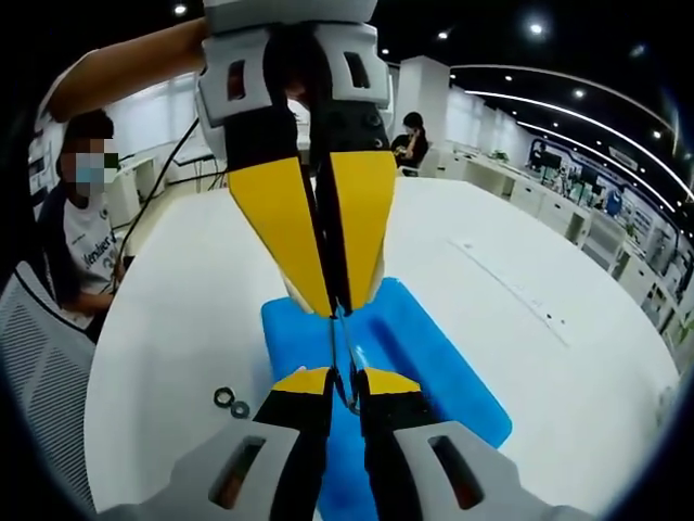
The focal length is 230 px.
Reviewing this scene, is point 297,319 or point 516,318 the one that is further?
point 516,318

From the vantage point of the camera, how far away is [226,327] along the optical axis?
0.667 feet

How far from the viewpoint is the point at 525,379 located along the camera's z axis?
16.4 centimetres

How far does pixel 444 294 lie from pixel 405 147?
88.13 inches

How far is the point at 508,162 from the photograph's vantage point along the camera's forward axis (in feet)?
12.961

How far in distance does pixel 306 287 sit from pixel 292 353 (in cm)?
14.5

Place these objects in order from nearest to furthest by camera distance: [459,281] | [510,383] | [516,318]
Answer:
[510,383] → [516,318] → [459,281]

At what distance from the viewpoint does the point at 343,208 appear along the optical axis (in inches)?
2.46

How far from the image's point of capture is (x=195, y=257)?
29.4 cm

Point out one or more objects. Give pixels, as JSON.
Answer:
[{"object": "thin metal tweezers", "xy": [342, 347]}]

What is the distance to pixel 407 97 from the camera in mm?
3287

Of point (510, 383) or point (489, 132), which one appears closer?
point (510, 383)

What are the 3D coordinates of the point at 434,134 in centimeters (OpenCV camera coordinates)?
(163.2, -251.8, 368.6)

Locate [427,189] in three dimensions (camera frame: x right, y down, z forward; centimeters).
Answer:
(25.6, -24.7, 69.0)

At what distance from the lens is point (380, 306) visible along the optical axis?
0.213 meters

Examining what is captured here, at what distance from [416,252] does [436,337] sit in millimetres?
214

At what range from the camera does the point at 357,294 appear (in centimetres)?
6.6

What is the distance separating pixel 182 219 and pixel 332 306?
508 mm
